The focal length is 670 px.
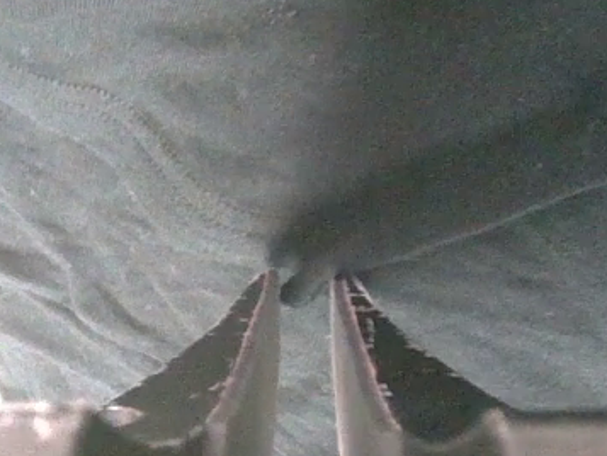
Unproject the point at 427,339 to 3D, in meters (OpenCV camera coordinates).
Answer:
(0.028, 0.025, 0.149)

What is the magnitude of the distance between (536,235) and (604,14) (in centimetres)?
4.1

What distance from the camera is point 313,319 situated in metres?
0.164

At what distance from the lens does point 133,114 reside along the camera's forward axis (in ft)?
0.487

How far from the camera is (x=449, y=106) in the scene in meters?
0.113

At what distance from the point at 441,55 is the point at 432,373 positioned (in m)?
0.052

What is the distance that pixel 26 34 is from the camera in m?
0.142

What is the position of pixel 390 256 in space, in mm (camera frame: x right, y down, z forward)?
(18, 6, 137)

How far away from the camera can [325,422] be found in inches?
7.30

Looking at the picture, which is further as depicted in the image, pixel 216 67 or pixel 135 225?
pixel 135 225

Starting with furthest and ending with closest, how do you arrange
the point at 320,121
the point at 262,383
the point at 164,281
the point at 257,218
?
the point at 164,281 > the point at 257,218 > the point at 320,121 > the point at 262,383

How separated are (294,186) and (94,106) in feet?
0.173

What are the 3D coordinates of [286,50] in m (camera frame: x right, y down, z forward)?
(-0.003, -0.033, 0.121)

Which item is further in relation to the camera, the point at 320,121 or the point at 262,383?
the point at 320,121

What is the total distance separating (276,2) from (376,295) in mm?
67

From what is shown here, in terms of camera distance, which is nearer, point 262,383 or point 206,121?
point 262,383

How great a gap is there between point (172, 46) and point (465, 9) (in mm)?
58

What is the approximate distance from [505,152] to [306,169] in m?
0.040

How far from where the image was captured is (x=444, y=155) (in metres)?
0.118

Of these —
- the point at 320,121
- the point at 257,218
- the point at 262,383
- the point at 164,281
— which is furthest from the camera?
the point at 164,281

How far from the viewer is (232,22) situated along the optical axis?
12.1 cm

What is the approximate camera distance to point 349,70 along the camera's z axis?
0.386 feet

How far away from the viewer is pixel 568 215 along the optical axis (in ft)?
0.374
